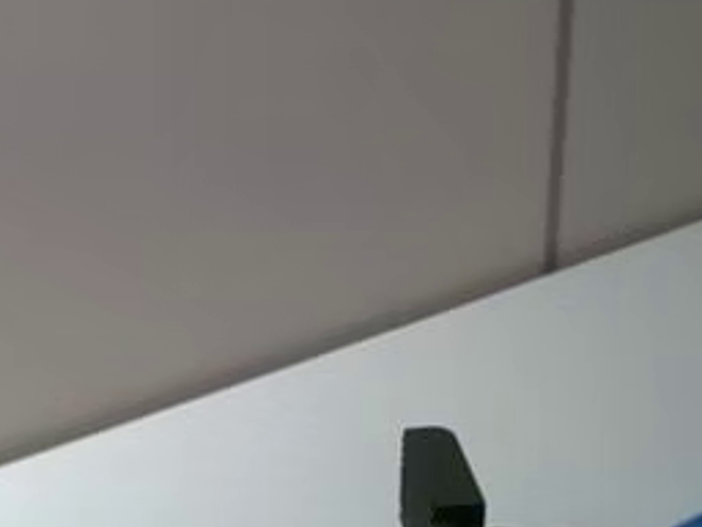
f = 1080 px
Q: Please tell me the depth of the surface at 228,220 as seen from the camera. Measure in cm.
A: 52.8 cm
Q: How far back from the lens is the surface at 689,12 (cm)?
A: 62.0 cm
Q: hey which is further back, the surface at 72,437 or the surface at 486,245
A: the surface at 486,245
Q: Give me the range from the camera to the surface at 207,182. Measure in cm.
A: 50.9 cm
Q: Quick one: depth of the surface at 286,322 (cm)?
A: 58.1 cm
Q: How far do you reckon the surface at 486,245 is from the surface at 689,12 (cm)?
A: 16.8 cm
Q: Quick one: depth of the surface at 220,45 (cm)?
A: 47.6 cm
